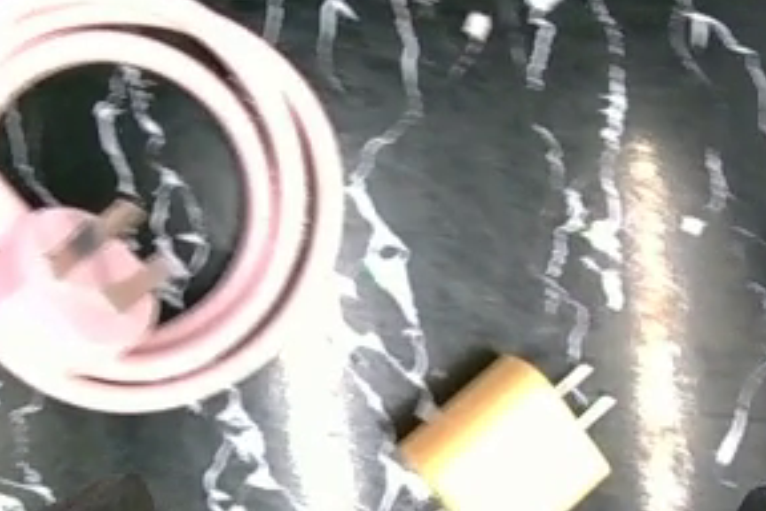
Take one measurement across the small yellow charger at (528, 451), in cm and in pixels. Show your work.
Physical span ≈ 4.5 cm
Edge pixels: (470, 385), (575, 505)
Span in pixels = √((575 - 470)² + (505 - 385)²) = 159 px
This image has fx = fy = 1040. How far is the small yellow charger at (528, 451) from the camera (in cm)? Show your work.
Distance = focal length · physical span / span in pixels = 1040 · 4.5 / 159 = 29.4 cm
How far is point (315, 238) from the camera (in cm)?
27.0
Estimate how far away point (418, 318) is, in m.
0.292
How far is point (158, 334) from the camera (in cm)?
26.0
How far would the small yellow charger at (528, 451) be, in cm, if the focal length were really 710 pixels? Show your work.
Distance = focal length · physical span / span in pixels = 710 · 4.5 / 159 = 20.1 cm
